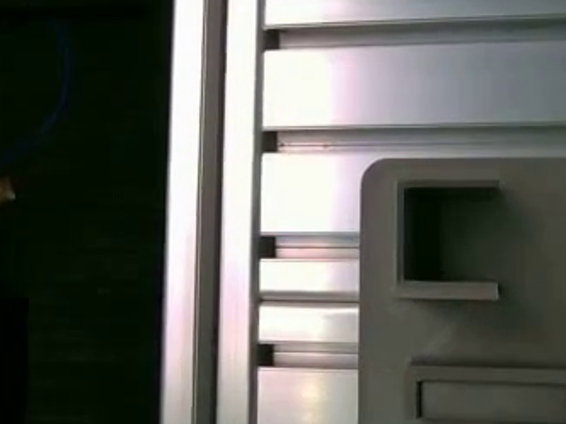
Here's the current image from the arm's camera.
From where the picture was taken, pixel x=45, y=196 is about 1.28 m away.
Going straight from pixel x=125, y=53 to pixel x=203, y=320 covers 1.07 m.
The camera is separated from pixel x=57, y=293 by 1.27 m.
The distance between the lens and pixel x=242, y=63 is 0.26 m.
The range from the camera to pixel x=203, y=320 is 0.26 m.
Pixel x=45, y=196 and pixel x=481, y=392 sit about 1.16 m from each other.
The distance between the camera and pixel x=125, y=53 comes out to 1.25 m.
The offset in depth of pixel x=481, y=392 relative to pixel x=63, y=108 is -1.05 m.
